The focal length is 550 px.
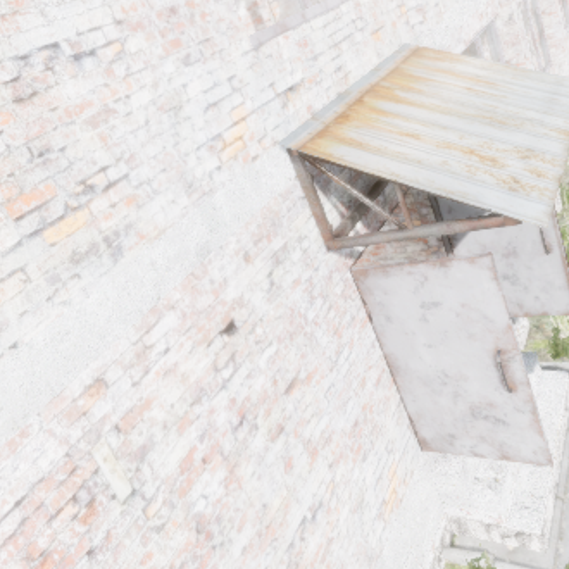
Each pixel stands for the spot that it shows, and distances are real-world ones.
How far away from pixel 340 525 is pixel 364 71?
4175mm

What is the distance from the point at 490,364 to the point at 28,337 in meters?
3.77

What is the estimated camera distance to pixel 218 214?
3608 mm

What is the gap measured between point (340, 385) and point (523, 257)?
10.7 ft

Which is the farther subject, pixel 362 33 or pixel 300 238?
pixel 362 33

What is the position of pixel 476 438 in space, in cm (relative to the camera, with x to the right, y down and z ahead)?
(176, 143, 539)

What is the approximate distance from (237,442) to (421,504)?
9.62 feet

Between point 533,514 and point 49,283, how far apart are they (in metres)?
5.37

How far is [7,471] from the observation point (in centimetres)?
236

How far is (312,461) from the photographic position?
4.26 meters

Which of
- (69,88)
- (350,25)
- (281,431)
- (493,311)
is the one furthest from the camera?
(350,25)

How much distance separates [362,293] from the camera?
199 inches

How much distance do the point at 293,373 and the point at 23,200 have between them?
92.4 inches

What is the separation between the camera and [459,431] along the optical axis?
5.45 meters

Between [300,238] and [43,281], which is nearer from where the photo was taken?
[43,281]

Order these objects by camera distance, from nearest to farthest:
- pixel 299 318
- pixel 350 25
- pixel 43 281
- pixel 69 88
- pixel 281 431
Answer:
pixel 43 281, pixel 69 88, pixel 281 431, pixel 299 318, pixel 350 25

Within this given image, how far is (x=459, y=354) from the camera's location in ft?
16.2

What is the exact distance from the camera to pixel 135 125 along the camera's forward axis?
3.09 meters

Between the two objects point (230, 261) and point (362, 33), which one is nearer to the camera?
point (230, 261)

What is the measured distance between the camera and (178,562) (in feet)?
10.2

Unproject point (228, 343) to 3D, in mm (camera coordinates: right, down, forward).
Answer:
(-380, 383, 3594)

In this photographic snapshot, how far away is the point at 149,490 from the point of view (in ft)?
9.80

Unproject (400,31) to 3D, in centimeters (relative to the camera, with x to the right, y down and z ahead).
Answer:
(130, -290, 636)
